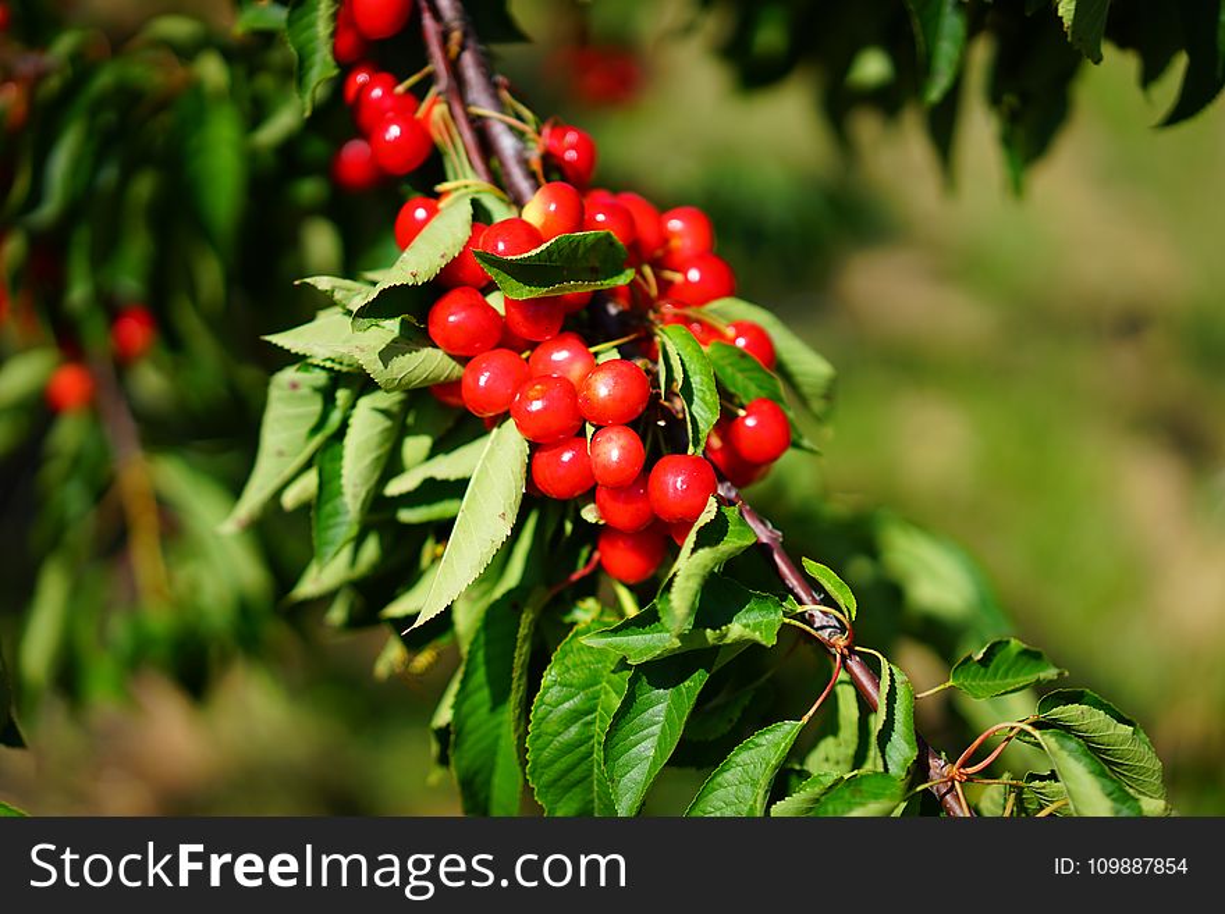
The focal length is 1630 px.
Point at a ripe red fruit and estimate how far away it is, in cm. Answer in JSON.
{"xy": [546, 409], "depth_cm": 45.2}
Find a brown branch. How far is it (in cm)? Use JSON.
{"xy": [838, 644], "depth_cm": 45.4}
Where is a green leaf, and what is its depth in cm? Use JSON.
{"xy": [493, 710], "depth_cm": 50.2}
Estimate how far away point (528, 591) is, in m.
0.50
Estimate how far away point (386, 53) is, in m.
0.55
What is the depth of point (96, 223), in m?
0.65
